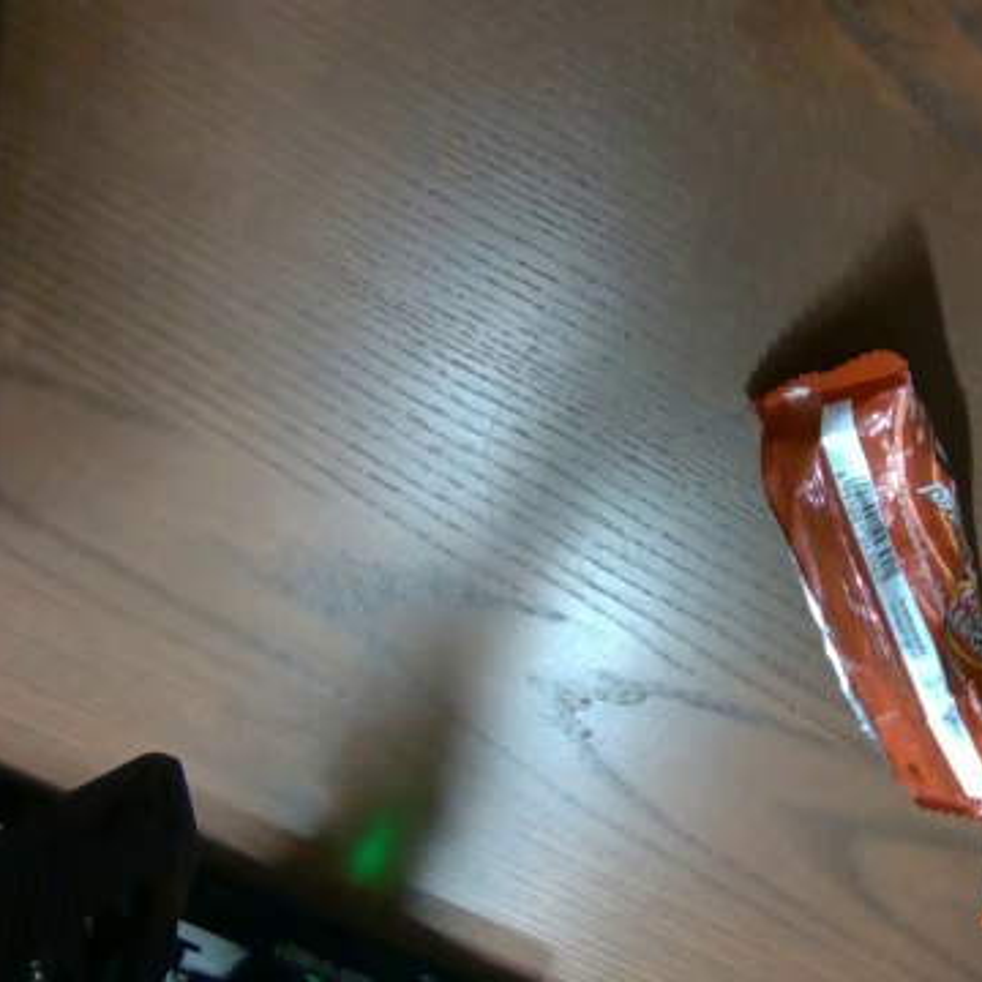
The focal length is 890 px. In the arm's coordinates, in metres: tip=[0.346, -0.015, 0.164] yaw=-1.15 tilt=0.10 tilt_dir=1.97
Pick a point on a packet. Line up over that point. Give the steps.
Packet: at (855, 465)
Where the gripper would land: (672, 341)
Error right in the picture ≈ 0.050 m
Error up in the picture ≈ -0.022 m
Picture right, in the arm's axes = (cos(yaw), sin(yaw)) = (cos(-1.15), sin(-1.15)) = (0.408, -0.913)
Picture up, in the arm's axes = (-sin(yaw), cos(yaw)) = (0.913, 0.408)
Move = error right × picture right + error up × picture up = 0.050 × (0.408, -0.913) + (-0.022) × (0.913, 0.408) = (0.000, -0.055) m
Goal = tip + move = (0.346, -0.015) + (0.000, -0.055) = (0.346, -0.070) m
Distance to move = √(0.000² + (-0.055)²) = 0.055 m
Lined up before moving (within 0.02 m)? 0.055 ≥ 0.02, so no
